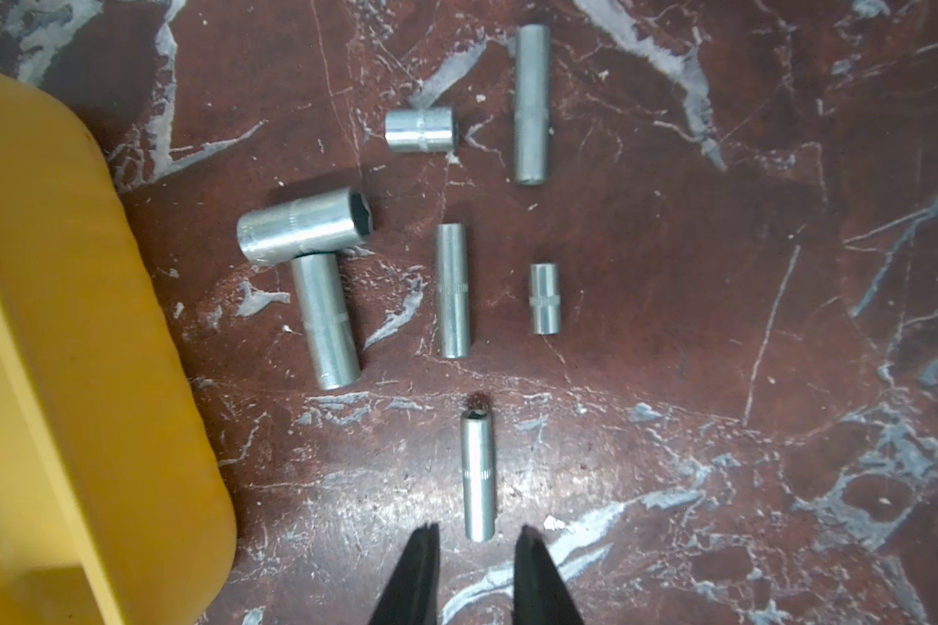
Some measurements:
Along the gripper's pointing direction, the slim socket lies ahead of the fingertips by 56 mm.
